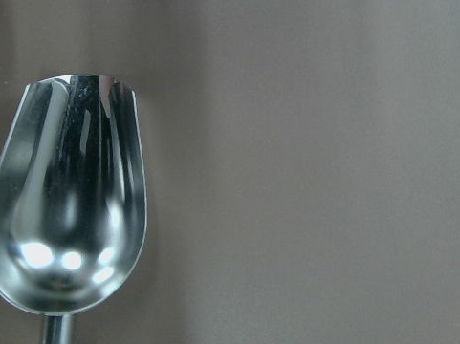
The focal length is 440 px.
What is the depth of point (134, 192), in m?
0.277
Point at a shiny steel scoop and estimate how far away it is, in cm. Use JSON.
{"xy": [65, 202], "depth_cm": 26.7}
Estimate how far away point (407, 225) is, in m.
0.302
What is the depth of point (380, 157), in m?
0.304
